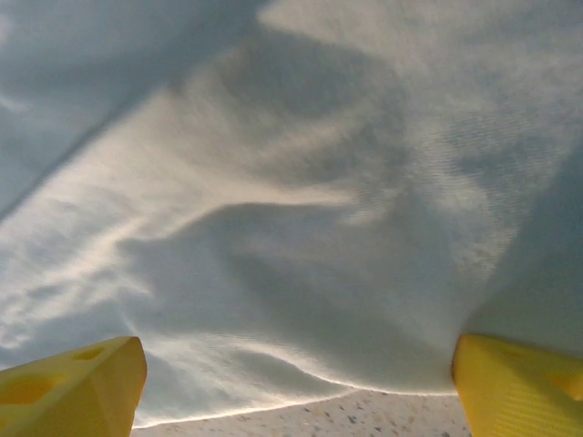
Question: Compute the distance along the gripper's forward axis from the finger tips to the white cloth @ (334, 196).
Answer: 2.5 cm

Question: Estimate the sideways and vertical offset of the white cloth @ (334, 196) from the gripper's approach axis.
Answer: 1.0 cm to the right, then 3.4 cm up

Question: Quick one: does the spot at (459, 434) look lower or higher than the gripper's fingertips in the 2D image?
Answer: lower

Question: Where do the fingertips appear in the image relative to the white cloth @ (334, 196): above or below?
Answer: below

